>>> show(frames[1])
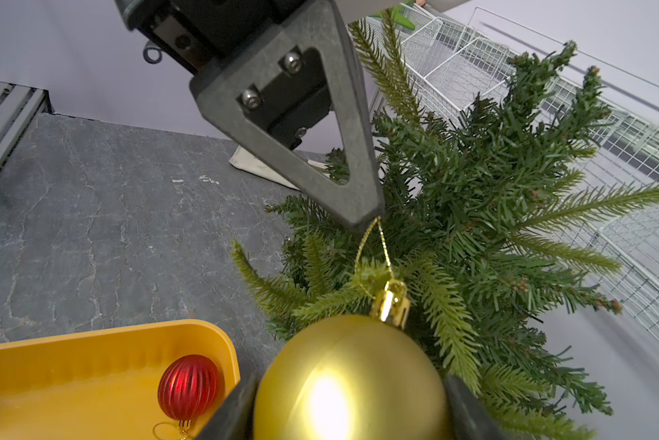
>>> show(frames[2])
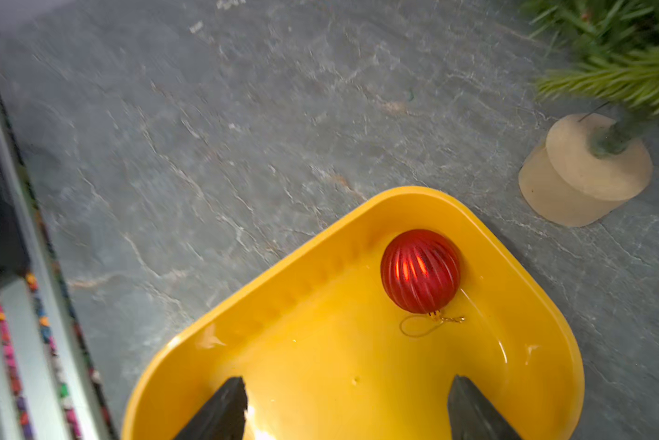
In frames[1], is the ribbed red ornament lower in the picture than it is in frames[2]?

yes

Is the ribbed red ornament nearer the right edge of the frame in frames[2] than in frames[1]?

yes

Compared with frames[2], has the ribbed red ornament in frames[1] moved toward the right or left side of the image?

left

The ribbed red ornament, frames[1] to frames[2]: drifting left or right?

right

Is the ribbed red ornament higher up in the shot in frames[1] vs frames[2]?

no

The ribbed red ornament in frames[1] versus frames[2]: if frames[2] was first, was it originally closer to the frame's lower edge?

no

